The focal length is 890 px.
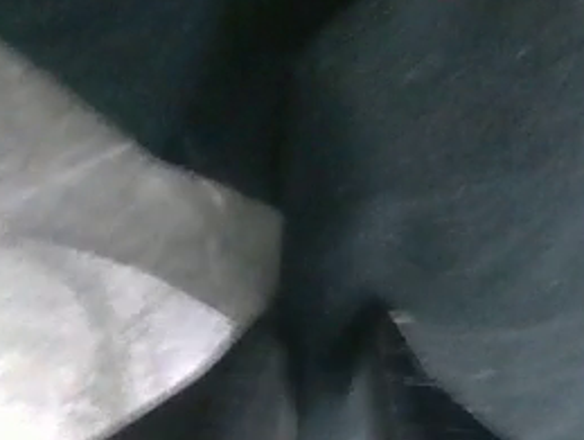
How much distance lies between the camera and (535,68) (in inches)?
4.01

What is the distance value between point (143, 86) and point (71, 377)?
0.063m

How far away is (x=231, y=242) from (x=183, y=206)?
0.040ft

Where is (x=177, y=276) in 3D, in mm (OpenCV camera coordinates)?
(-17, 8, 134)

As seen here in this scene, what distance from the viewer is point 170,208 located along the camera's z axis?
12.3 centimetres

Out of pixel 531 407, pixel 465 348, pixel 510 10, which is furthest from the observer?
pixel 531 407

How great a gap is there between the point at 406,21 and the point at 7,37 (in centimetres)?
4.1

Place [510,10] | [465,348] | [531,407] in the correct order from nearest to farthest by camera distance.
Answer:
1. [510,10]
2. [465,348]
3. [531,407]

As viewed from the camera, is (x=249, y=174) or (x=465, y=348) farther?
(x=465, y=348)

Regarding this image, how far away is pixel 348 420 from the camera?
161 millimetres

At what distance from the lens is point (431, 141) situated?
107mm

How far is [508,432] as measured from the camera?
0.294ft

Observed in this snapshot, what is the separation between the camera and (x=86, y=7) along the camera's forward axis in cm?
8.8

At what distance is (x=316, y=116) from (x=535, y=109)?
1.07 inches

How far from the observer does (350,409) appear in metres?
0.158

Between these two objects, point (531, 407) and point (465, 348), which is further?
point (531, 407)

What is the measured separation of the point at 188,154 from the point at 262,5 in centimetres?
2.3

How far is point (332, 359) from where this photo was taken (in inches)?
5.70

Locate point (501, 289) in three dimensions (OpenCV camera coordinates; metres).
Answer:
(0.034, 0.011, 0.140)

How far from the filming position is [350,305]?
5.29 inches

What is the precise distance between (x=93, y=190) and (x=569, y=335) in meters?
0.095

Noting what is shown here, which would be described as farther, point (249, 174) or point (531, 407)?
point (531, 407)

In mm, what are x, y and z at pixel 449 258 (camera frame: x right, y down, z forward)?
(23, 6, 128)
